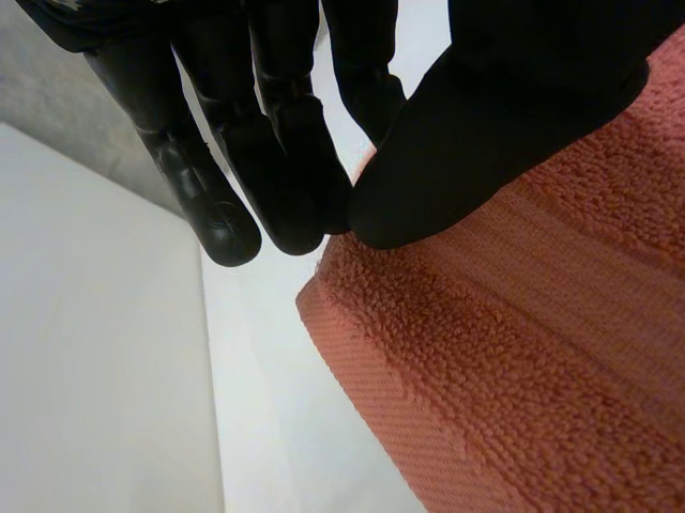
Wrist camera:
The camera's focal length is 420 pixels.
- Which of the spot at (324,82) and the spot at (279,338) is at the front, depth-wise? Answer in a sentence.
- Comparing how far the spot at (324,82) and the spot at (279,338) are from the camera, the nearer is the spot at (279,338).
- Depth-wise, which is further back, the spot at (172,237) or the spot at (443,22)? Answer in a sentence.
- Between the spot at (172,237) and the spot at (443,22), the object deeper in the scene is the spot at (172,237).
- Would the spot at (180,286) be more than 100 centimeters from the camera in this shot? Yes or no?
- no
- Give me the range from the camera to the spot at (186,492). Answer in a sentence.
- From the lens, the spot at (186,492) is about 28.0 centimeters away.
- How far does the spot at (66,387) lie from the point of view of this shot? Answer in a sentence.
- The distance from the camera to the spot at (66,387) is 28.9 centimeters.
- Estimate the true distance between the spot at (66,387) and the spot at (186,492). Answer in a sentence.
- Taking depth into account, the spot at (66,387) and the spot at (186,492) are 11.0 centimeters apart.
- Estimate the distance that separates the spot at (443,22) and the spot at (180,286). Answer in a sentence.
- A string stretched from the spot at (443,22) to the spot at (180,286) would measure 37.8 centimeters.
